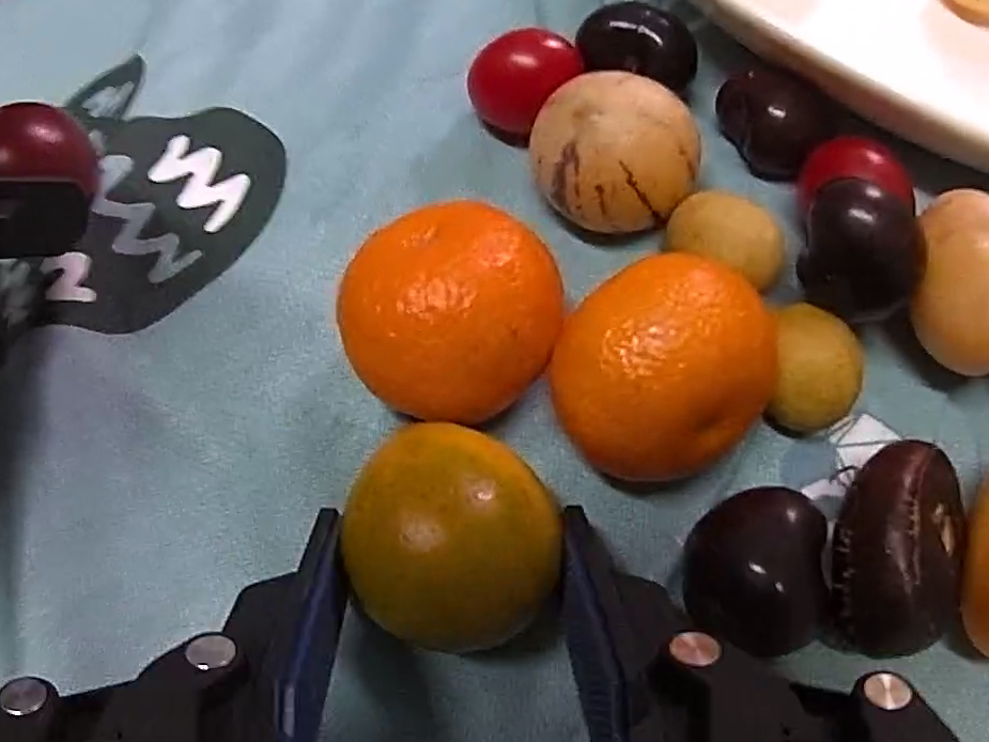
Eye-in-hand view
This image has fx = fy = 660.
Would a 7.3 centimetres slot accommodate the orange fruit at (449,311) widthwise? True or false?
True
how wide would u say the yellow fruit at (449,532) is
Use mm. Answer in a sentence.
The yellow fruit at (449,532) is roughly 38 millimetres across.
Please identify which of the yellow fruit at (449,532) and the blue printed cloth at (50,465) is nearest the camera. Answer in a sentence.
Comparing the yellow fruit at (449,532) with the blue printed cloth at (50,465), the nearer to the camera is the yellow fruit.
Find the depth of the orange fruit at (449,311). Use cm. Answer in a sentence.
Along the camera's viewing axis, the orange fruit at (449,311) is 11.7 centimetres out.
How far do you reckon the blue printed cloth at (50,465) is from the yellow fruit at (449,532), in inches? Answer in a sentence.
The direct distance between the blue printed cloth at (50,465) and the yellow fruit at (449,532) works out to 4.8 inches.
